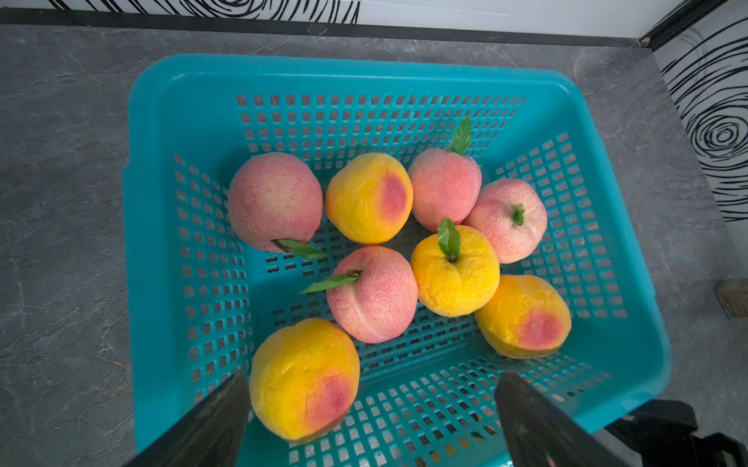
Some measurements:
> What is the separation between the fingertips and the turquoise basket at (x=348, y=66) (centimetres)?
18.3
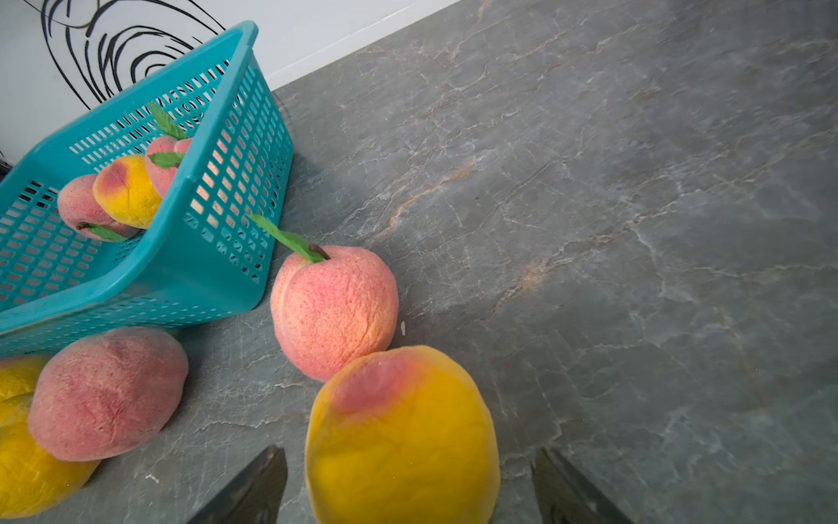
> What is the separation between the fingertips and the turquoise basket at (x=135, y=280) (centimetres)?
15.7
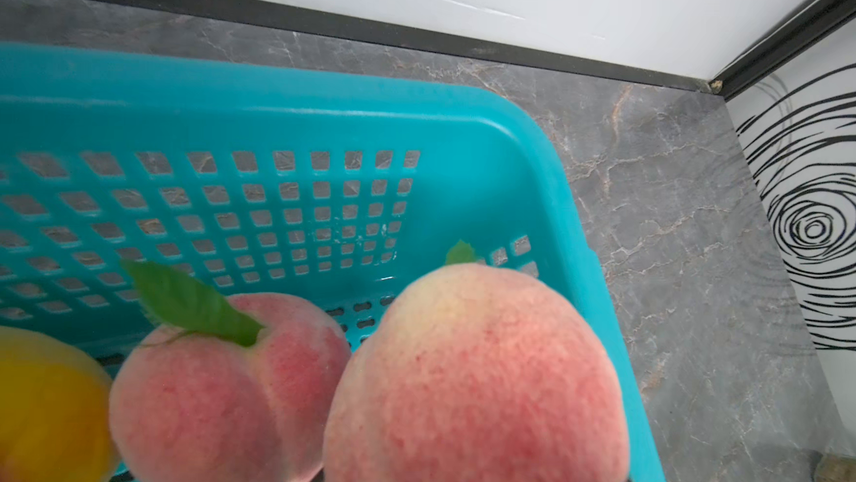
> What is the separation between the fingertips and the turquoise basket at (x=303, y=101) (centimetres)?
10.8
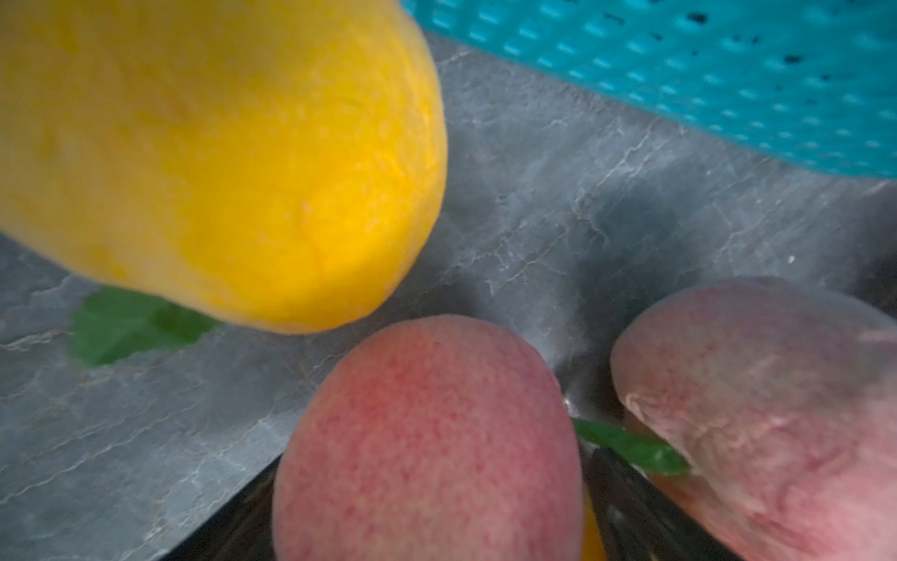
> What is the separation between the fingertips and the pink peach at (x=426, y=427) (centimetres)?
4.7
